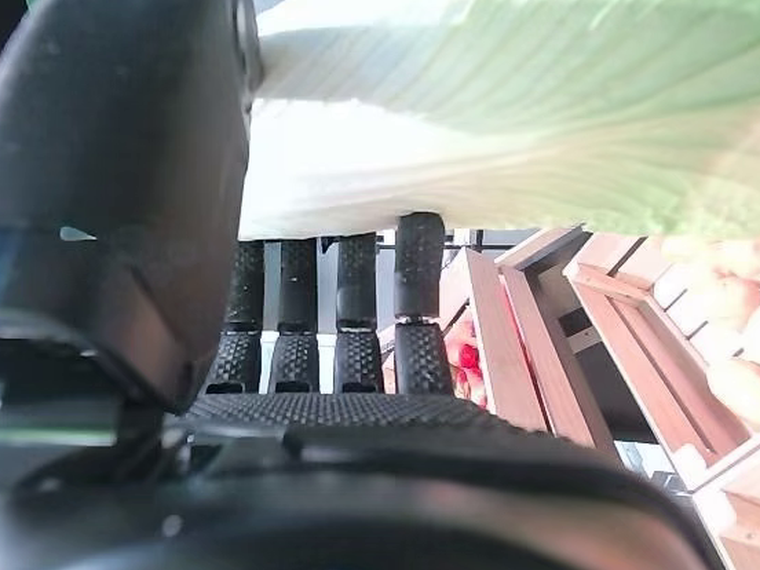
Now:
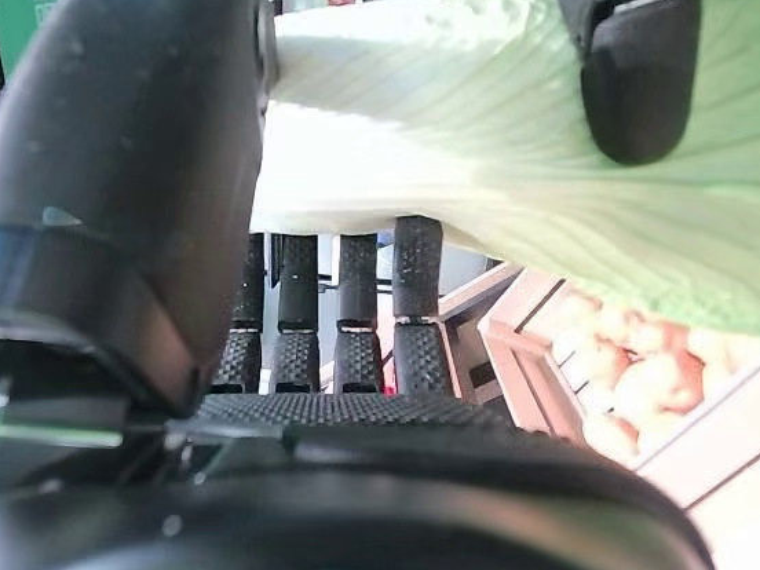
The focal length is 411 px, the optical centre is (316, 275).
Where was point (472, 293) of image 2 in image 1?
[553, 237]
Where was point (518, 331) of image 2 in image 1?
[612, 274]
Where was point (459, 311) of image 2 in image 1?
[540, 257]
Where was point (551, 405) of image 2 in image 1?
[659, 352]
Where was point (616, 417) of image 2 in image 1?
[746, 362]
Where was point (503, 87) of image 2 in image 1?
moved
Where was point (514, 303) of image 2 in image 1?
[605, 243]
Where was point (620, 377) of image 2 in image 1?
[750, 316]
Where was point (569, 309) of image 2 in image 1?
[676, 244]
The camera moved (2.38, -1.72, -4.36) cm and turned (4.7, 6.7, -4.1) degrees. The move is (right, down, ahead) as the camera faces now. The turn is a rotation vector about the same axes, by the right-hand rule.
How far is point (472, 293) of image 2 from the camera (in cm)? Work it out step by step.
Match in image 1: (553, 237)
Lens distortion: small
With the camera's turn undone = (553, 237) rotated by (-4.7, -6.7, 4.1) degrees = (493, 286)
Disparity in x = 493 - 472 = 21 px
Pixels from centre = 493 - 316 = 177 px
Depth = (focal length × move right - pixels from centre × move ahead) / disparity = (411 × 2.38 - 177 × (-4.36)) / 21 = (978.18 - (-771.72)) / 21 = 1749.9 / 21 = 83.3 cm
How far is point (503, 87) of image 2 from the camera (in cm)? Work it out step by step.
Match in image 1: it moved, so can't triangulate
Depth ≈ 9.7 cm
